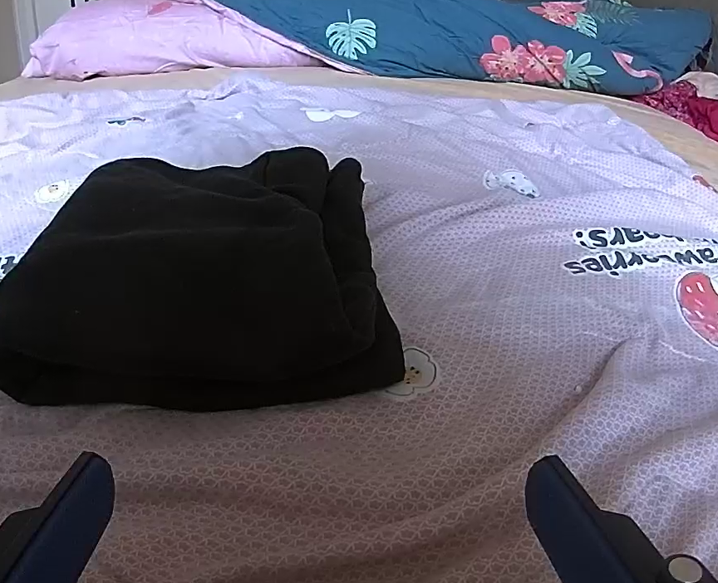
Prompt: Verify: the spot at pixel (515, 129) has smaller depth from the camera than the spot at pixel (328, 363). Reply YES or NO.
Response: NO

Prompt: Which is farther out, the spot at pixel (598, 297) or the spot at pixel (661, 155)?
Response: spot at pixel (661, 155)

Prompt: Say the depth of the spot at pixel (280, 95). Report lengths in inches. A rough figure will do.
Response: 27

Prompt: The spot at pixel (224, 120) vs the spot at pixel (490, 167): is the first one nearer the camera? Reply YES or NO.
Response: NO

Prompt: For the log: distance between the spot at pixel (490, 167) and the spot at pixel (598, 297)? Report lengths in inches. A rough figure will do.
Response: 9

